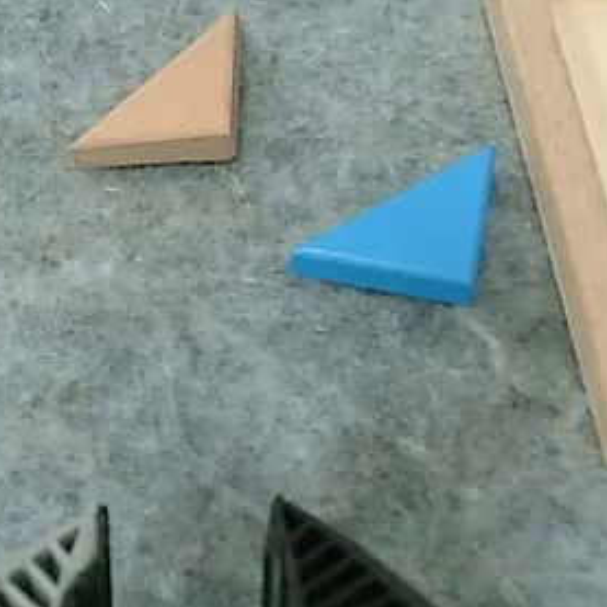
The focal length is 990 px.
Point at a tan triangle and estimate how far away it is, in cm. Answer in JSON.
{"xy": [182, 115], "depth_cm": 20.3}
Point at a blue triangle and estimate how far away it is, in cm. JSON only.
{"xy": [417, 244], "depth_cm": 18.6}
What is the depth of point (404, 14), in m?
0.224
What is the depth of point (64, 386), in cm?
18.9
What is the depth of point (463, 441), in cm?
17.8
